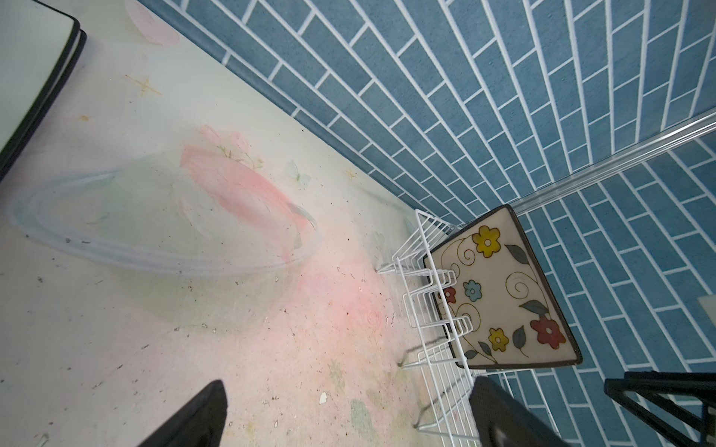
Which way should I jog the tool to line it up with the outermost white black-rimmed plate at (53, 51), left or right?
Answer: left
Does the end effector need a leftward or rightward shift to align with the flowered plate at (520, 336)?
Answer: right
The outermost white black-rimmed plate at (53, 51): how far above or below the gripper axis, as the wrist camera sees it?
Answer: 12.9 centimeters up
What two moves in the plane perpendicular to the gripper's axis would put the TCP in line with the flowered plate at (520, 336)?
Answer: 26.7 centimeters right, 20.1 centimeters down
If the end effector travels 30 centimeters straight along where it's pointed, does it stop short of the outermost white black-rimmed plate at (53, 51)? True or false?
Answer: false
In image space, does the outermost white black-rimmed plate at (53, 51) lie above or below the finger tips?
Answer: above
